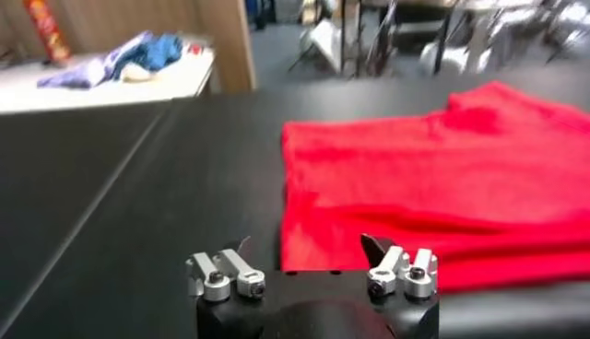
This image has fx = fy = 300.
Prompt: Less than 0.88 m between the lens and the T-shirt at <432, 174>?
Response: yep

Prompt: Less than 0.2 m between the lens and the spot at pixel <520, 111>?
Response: nope

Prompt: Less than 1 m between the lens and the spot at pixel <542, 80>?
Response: yep

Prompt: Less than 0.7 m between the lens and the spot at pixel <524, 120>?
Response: yep

